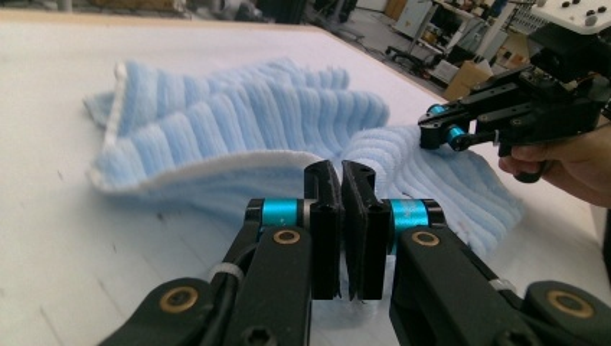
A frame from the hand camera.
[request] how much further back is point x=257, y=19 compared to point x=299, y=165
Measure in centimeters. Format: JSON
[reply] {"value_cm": 207.6}
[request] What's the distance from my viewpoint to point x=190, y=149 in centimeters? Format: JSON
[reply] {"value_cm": 18.6}
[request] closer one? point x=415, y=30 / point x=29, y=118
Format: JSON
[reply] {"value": "point x=29, y=118"}
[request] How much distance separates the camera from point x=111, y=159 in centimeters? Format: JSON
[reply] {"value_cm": 15.6}
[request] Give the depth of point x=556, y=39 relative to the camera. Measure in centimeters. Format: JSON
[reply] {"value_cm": 22.2}
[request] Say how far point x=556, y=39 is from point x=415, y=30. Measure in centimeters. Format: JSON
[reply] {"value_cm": 430.9}
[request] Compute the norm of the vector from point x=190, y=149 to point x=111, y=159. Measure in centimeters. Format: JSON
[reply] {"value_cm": 4.2}
